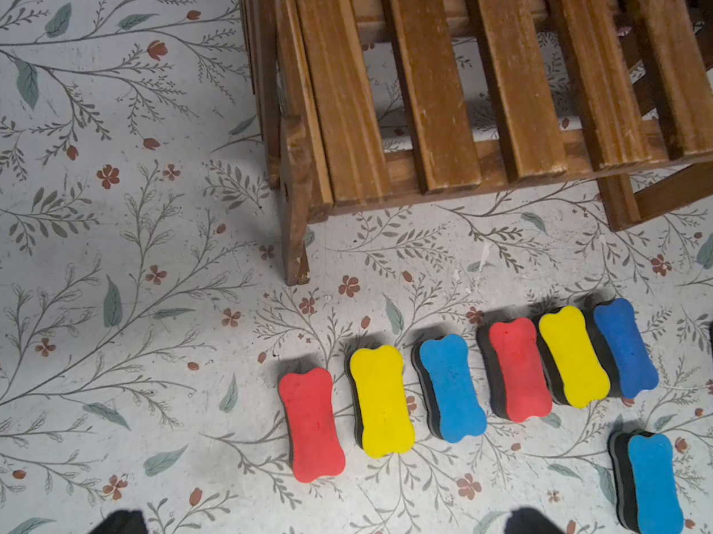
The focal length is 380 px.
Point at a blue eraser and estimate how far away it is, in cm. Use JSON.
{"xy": [616, 323], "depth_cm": 29.4}
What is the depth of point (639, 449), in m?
0.286
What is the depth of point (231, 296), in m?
0.284
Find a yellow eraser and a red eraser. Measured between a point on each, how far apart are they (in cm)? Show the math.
Yellow eraser: at (374, 365), depth ≈ 27.0 cm
Red eraser: at (303, 389), depth ≈ 26.2 cm
Offset in the image plane ≈ 5.2 cm
Depth offset = 27.0 − 26.2 = 0.8 cm
Total distance = √(offset in the image plane² + depth offset²) = √(5.2² + 0.8²) = 5.3 cm
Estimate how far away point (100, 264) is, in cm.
27.6
